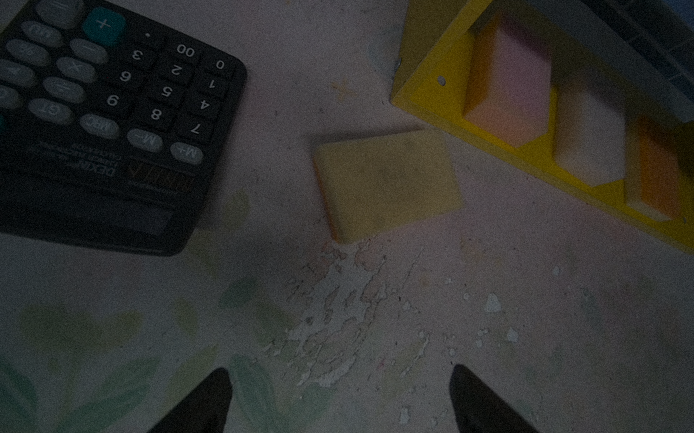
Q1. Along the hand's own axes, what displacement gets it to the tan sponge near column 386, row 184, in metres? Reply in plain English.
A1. It's 0.040 m to the right, 0.037 m up and 0.124 m forward.

